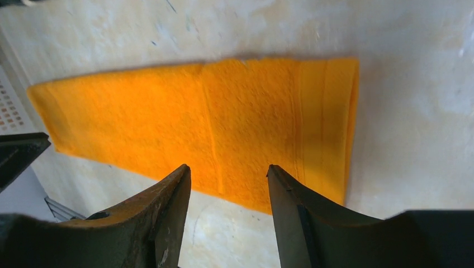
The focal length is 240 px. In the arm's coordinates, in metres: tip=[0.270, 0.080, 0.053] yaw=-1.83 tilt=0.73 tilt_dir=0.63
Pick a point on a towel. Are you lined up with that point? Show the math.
Towel: pixel (229, 116)
Spot straight below the gripper: (259, 147)
Offset right in the picture ≈ -0.025 m
Offset up in the picture ≈ 0.018 m
Picture right, in the arm's axes = (cos(yaw), sin(yaw)) = (cos(-1.83), sin(-1.83)) = (-0.256, -0.967)
Picture up, in the arm's axes = (-sin(yaw), cos(yaw)) = (0.967, -0.256)
Move = offset right × picture right + offset up × picture up = -0.025 × (-0.256, -0.967) + 0.018 × (0.967, -0.256) = (0.024, 0.020) m
Goal = tip + move = (0.270, 0.080) + (0.024, 0.020) = (0.294, 0.100) m
Length of the move = √(0.024² + 0.020²) = 0.031 m
Lined up (within 0.02 m)? 0.031 ≥ 0.02, so no
